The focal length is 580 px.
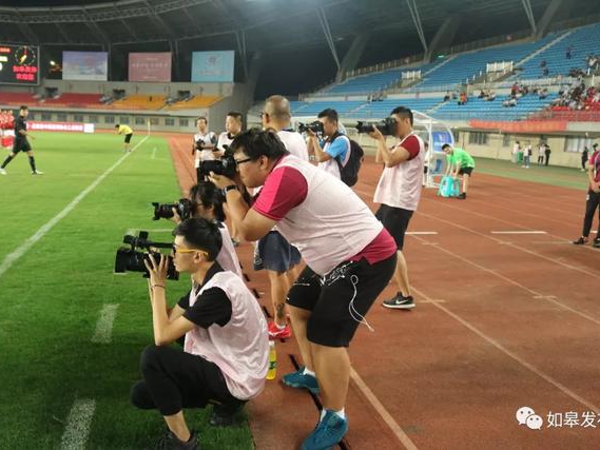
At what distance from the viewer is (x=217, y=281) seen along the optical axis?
2.98m

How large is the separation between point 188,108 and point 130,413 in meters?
60.4

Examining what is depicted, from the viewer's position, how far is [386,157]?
5405mm

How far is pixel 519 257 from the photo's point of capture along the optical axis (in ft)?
28.5

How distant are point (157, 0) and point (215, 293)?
5787 cm

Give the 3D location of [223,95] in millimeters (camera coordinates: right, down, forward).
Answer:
(-8442, -14221, 63915)

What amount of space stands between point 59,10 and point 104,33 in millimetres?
5121

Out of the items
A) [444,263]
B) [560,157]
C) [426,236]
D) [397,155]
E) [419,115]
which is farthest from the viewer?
[560,157]

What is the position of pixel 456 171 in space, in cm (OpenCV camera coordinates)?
(425, -147, 1591)

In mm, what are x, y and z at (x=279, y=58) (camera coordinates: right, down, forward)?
(-2316, -19250, 67369)

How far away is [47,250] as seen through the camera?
7.57 m

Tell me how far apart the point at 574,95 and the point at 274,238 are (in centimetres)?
3033

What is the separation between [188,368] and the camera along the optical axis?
2998 millimetres

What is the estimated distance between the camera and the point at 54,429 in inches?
129

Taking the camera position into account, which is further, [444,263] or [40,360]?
[444,263]

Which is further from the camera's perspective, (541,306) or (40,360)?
(541,306)

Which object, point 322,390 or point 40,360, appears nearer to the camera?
point 322,390

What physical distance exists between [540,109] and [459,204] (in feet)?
67.4

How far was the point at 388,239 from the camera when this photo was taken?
10.7 feet

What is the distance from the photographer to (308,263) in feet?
10.9

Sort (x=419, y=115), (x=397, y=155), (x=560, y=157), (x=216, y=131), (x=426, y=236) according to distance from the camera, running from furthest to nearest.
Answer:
(x=216, y=131) > (x=560, y=157) > (x=419, y=115) > (x=426, y=236) > (x=397, y=155)

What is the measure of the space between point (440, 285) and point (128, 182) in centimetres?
1068

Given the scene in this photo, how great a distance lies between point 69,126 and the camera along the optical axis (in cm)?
5091
